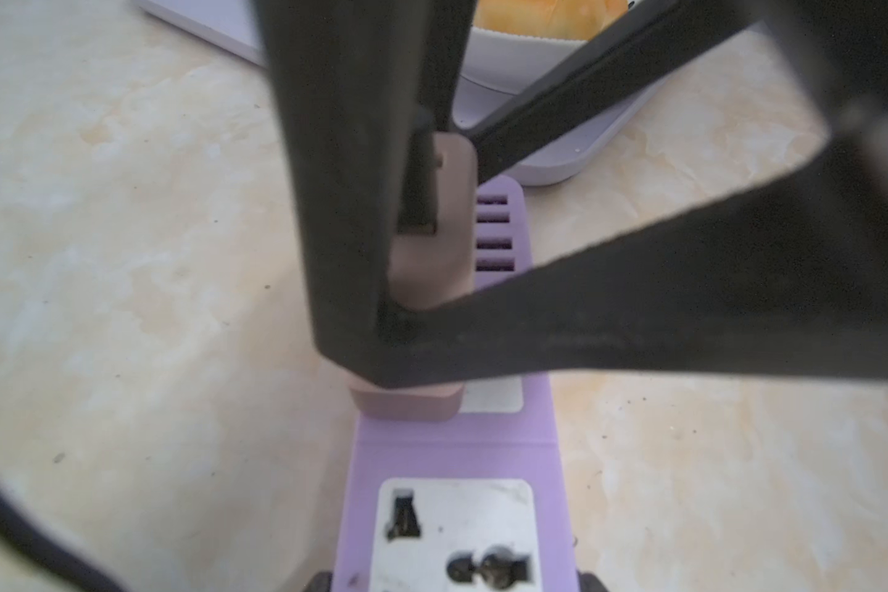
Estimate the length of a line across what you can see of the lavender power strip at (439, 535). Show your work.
Actual size ≈ 4.5 cm
Edge pixels: (339, 535), (572, 535)
Apparent size = 572 - 339 = 233 px
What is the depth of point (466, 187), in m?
0.082
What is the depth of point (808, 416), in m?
0.136
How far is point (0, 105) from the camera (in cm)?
20.9
